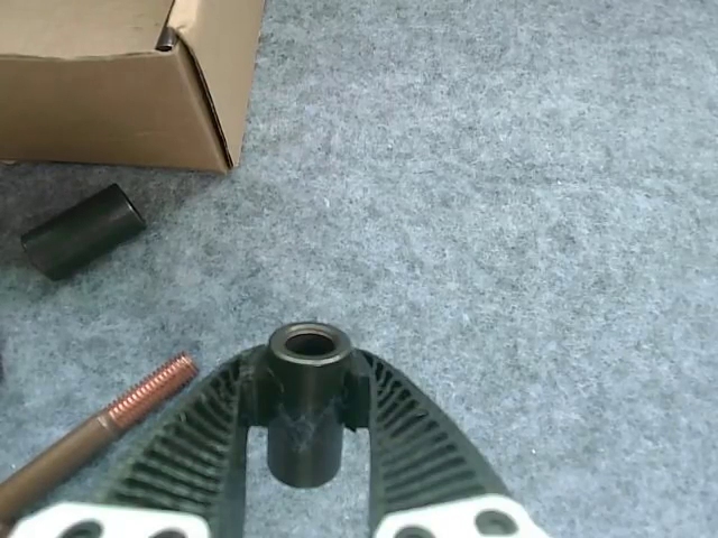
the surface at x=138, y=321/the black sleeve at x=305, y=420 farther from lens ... the surface at x=138, y=321
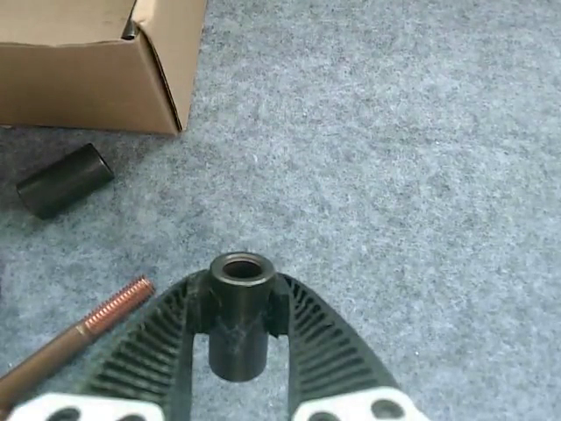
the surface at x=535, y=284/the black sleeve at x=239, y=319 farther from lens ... the surface at x=535, y=284
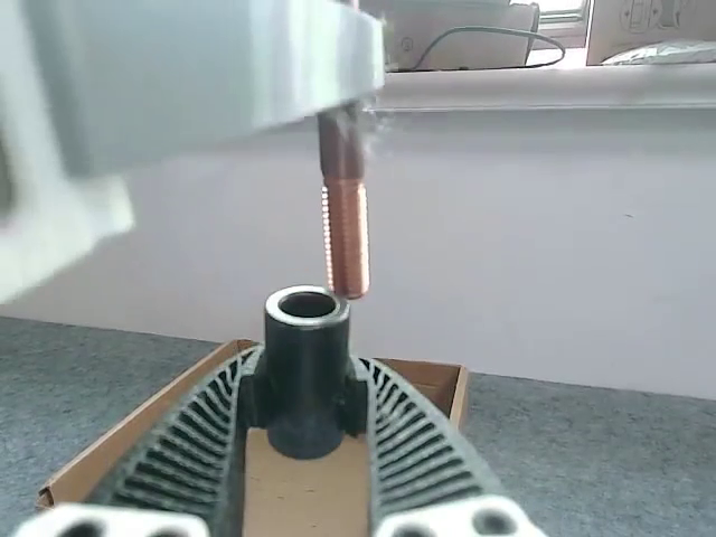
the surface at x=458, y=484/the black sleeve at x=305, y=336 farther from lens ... the black sleeve at x=305, y=336
